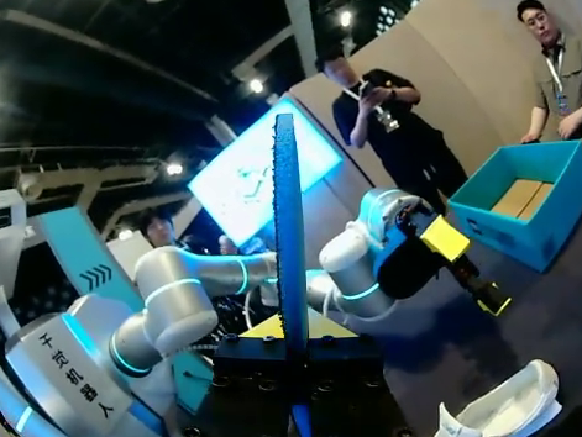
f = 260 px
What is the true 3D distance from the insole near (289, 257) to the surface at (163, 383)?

approx. 0.67 m

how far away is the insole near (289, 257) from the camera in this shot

approx. 0.08 m

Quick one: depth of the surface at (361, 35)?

approx. 4.35 m

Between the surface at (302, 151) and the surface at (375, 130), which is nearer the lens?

the surface at (375, 130)

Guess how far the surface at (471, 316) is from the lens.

approx. 0.45 m

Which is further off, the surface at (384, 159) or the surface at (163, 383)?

the surface at (384, 159)

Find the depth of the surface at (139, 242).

approx. 3.15 m

